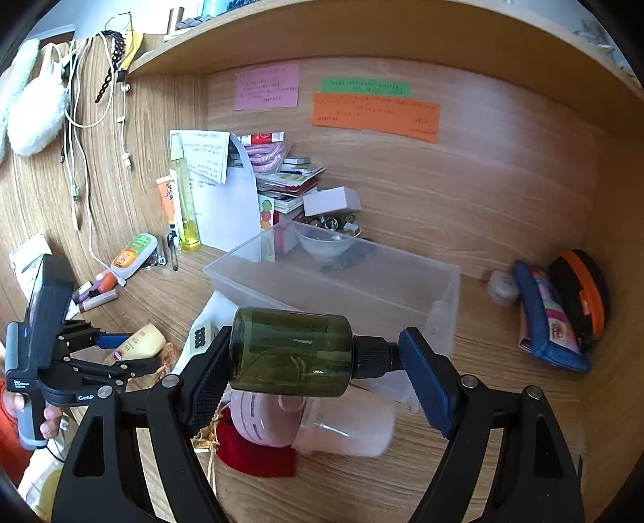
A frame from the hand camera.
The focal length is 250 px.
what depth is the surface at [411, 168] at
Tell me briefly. Estimated at 35.2 centimeters.
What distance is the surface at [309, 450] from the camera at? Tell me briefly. 14.3 centimeters or so.
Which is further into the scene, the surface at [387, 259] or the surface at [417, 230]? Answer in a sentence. The surface at [417, 230], it's more distant.
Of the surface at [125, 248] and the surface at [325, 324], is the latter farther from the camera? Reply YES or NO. NO
